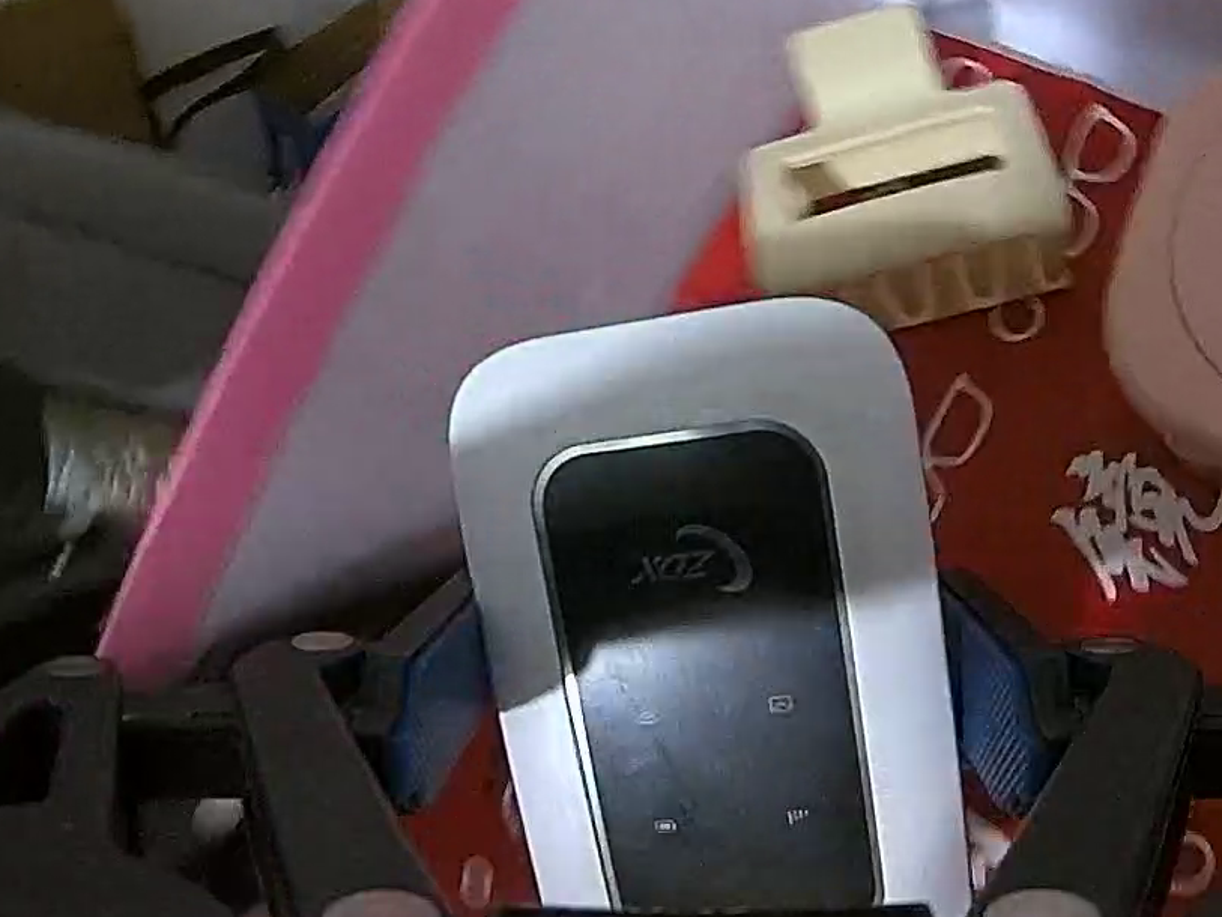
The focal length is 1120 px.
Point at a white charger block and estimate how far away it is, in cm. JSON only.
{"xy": [695, 520], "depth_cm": 12.0}
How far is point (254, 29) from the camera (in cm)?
104.9
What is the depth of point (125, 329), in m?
0.74
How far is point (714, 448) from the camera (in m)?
0.12
